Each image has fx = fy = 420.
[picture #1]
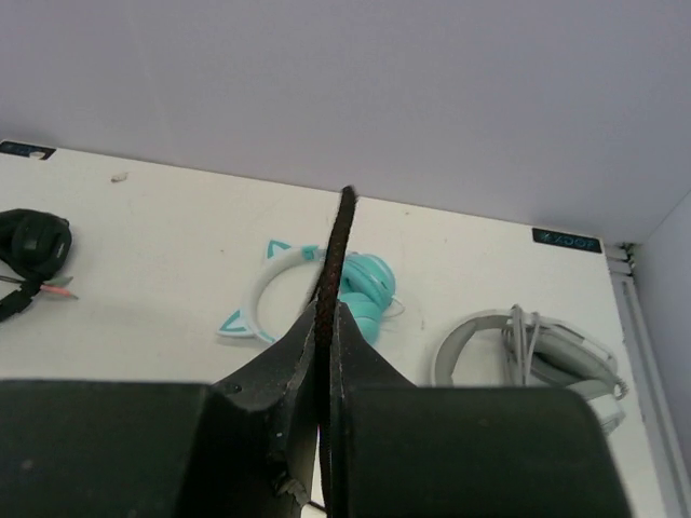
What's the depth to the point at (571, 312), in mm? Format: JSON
{"result_mm": 600}

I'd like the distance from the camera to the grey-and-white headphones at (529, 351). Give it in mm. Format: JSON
{"result_mm": 466}

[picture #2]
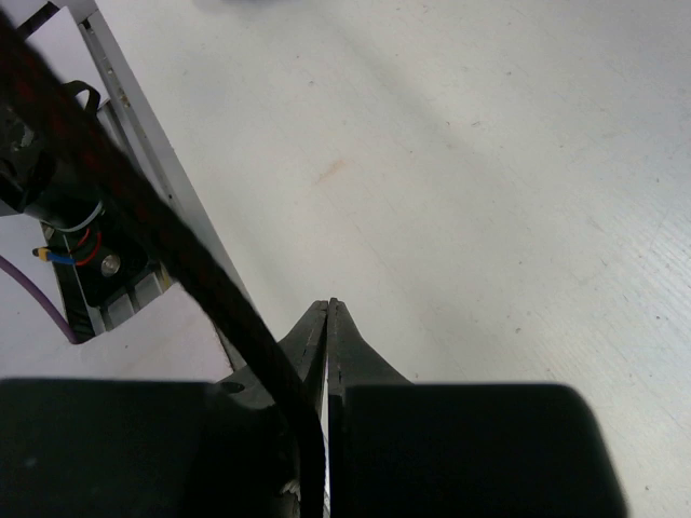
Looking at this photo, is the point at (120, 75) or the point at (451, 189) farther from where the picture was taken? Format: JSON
{"result": "point at (120, 75)"}

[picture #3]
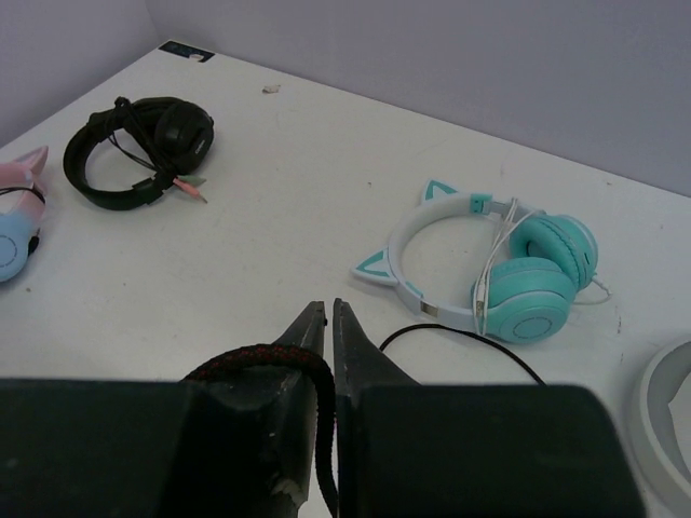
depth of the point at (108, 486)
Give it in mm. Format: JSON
{"result_mm": 30}

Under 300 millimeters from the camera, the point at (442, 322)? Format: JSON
{"result": false}

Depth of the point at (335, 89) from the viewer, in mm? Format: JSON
{"result_mm": 672}

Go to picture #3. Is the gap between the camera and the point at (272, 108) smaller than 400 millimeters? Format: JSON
{"result": false}

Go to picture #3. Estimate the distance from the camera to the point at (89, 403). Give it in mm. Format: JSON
{"result_mm": 33}

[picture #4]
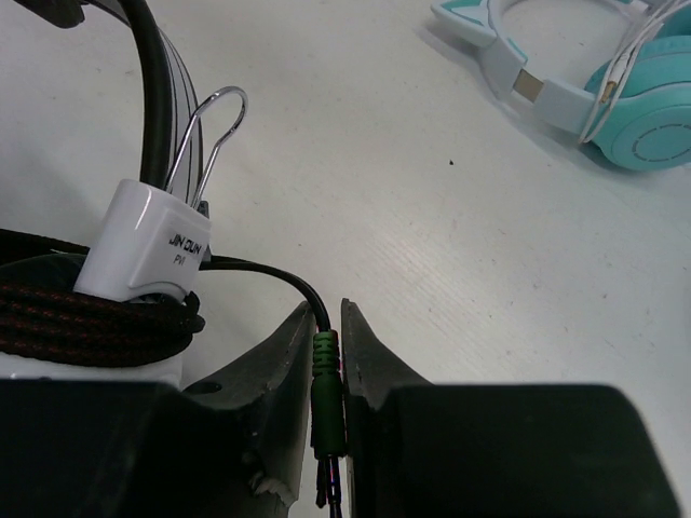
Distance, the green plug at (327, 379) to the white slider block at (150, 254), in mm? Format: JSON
{"result_mm": 58}

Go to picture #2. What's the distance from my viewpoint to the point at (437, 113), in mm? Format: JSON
{"result_mm": 307}

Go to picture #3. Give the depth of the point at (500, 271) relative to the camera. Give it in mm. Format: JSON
{"result_mm": 381}

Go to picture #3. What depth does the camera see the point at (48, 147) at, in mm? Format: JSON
{"result_mm": 546}

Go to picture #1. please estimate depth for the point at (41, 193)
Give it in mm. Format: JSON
{"result_mm": 713}

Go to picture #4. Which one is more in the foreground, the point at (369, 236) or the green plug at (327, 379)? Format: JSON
{"result": "green plug at (327, 379)"}

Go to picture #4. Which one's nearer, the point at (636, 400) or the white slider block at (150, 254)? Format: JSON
{"result": "white slider block at (150, 254)"}

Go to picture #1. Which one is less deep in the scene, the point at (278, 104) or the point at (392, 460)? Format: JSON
{"result": "point at (392, 460)"}

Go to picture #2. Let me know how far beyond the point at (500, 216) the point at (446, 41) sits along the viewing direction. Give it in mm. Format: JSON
{"result_mm": 52}

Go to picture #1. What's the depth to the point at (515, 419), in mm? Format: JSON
{"result_mm": 32}

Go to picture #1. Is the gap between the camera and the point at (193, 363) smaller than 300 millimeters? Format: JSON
{"result": false}

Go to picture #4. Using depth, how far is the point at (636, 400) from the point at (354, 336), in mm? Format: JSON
{"result_mm": 237}

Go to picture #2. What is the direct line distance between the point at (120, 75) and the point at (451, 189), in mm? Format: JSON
{"result_mm": 392}

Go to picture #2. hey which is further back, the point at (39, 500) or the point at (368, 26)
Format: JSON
{"result": "point at (368, 26)"}

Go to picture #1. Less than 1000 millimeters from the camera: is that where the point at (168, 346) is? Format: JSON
{"result": true}

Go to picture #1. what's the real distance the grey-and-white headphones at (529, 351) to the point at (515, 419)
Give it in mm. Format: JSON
{"result_mm": 481}

